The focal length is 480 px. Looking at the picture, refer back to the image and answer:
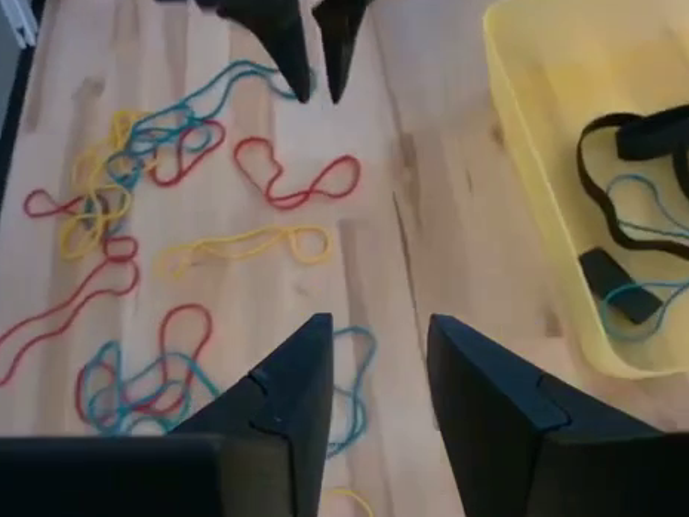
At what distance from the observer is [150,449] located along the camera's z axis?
35mm

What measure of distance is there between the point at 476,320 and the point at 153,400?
0.230 m

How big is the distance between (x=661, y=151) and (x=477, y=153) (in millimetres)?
116

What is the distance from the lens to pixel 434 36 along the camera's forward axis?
0.408m

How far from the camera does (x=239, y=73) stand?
444mm

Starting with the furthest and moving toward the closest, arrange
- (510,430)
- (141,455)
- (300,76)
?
(300,76) > (510,430) > (141,455)

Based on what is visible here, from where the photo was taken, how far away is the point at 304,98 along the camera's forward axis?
0.330 m

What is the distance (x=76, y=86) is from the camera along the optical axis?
19.27 inches

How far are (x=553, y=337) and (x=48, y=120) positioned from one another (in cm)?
49.9

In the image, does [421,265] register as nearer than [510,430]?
No

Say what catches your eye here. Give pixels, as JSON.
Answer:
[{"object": "blue band", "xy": [655, 228]}]

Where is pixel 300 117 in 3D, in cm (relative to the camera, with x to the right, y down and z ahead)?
(-3.8, -11.9, 40.7)

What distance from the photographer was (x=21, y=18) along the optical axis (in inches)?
20.80

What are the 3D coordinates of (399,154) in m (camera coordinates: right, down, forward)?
(0.042, -0.080, 0.372)

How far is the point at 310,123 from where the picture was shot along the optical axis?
40.3 cm

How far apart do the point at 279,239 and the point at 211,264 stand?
2.25 inches

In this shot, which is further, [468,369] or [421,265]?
[421,265]

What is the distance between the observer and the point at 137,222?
40.4 cm
